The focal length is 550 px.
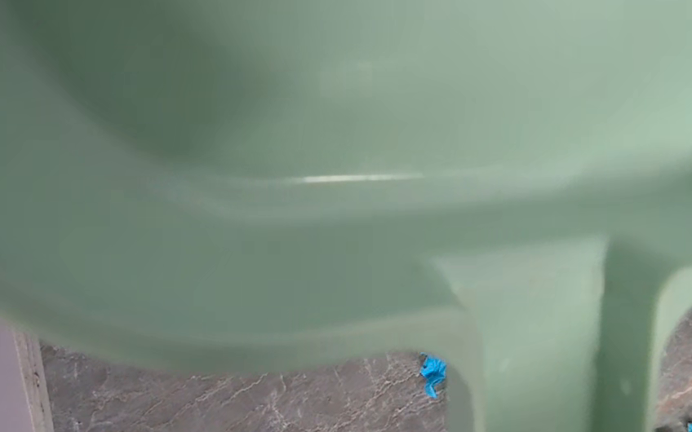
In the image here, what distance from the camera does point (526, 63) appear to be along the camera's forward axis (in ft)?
0.281

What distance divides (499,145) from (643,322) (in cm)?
3.5

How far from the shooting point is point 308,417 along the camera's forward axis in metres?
0.398

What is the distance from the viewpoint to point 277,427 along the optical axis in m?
0.409

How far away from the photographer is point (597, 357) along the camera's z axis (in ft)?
0.233

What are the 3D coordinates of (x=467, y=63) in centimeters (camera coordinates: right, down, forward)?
(1.9, -2.2, 8.6)

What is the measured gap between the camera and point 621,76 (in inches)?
3.36

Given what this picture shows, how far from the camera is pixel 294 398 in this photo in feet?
1.332

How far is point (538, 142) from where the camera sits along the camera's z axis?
86mm

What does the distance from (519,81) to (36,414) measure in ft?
1.973

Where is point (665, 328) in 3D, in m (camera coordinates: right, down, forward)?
(0.040, 0.013, 0.062)

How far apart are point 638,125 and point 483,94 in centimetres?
2.6

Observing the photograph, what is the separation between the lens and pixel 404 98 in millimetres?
86

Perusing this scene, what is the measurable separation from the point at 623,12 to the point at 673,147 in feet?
0.071
